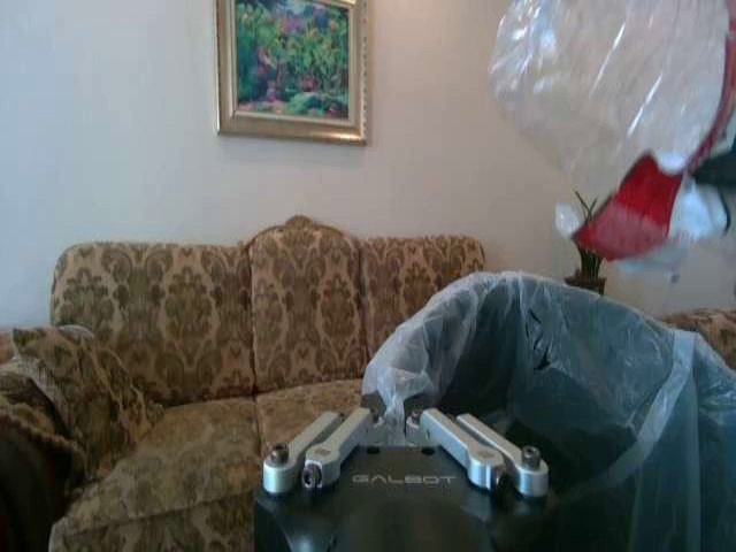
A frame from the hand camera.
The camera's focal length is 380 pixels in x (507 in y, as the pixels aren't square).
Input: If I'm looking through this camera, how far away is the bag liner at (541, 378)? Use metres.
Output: about 0.27 m
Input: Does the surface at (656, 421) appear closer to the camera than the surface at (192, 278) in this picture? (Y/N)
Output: Y
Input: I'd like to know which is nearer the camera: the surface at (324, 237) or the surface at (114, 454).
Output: the surface at (114, 454)
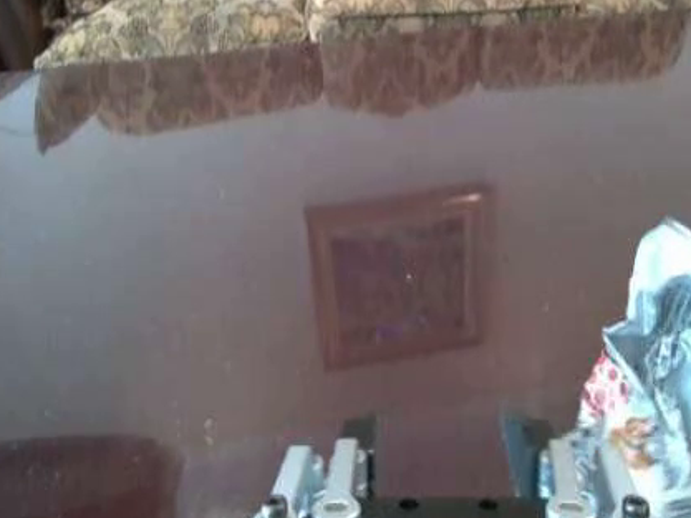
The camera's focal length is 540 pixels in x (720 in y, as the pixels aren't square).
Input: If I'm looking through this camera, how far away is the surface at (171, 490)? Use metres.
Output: about 0.24 m
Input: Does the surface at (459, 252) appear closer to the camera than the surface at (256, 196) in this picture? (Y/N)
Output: Y
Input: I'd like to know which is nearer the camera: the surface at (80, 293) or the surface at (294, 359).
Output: the surface at (294, 359)
